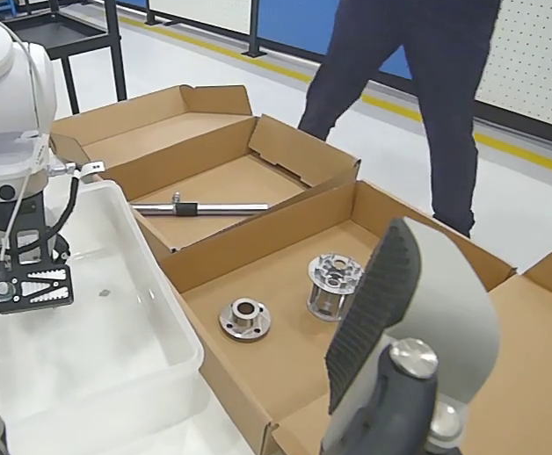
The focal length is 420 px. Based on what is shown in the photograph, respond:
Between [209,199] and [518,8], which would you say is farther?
[518,8]

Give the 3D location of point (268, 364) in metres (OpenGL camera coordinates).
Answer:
(-0.011, -0.141, -0.445)

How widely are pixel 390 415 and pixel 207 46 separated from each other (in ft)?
11.040

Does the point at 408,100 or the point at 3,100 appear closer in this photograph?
the point at 3,100

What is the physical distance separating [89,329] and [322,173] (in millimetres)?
407

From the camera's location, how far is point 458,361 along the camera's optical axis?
8.8 cm

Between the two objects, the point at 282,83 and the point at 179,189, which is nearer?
the point at 179,189

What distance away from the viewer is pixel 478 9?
98.1 cm

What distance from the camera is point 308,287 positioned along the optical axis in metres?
0.529

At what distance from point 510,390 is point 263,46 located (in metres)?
2.821

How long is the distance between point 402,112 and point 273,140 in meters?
1.781

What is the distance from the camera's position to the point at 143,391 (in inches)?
12.31

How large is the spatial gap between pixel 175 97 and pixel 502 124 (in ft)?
5.922

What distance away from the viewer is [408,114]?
2.312m

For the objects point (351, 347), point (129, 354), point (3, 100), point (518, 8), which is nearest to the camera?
point (351, 347)

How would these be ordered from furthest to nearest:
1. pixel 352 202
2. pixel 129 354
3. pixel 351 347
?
pixel 352 202
pixel 129 354
pixel 351 347

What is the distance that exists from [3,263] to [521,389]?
0.452 meters

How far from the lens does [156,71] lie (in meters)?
2.658

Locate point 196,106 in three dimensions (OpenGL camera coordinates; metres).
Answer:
(-0.162, 0.237, -0.834)

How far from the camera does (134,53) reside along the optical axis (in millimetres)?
2961

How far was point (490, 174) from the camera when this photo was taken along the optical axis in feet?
6.232

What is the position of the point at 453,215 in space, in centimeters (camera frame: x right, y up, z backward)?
(48.3, 2.7, -129.7)

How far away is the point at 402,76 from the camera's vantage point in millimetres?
2352
